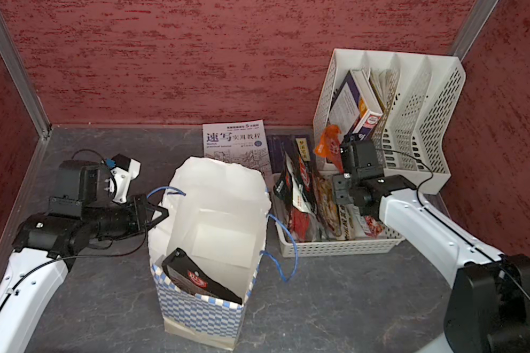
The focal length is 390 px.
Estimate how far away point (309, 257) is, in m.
0.95
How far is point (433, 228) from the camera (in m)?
0.54
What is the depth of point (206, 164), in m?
0.79
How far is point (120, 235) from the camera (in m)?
0.67
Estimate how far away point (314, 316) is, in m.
0.87
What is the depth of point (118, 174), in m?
0.69
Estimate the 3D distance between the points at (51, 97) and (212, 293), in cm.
80.9
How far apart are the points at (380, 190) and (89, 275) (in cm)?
67.5
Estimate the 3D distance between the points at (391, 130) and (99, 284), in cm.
96.8
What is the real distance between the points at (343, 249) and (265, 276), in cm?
20.0
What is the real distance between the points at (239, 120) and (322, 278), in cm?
54.6
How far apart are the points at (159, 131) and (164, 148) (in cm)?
7.5
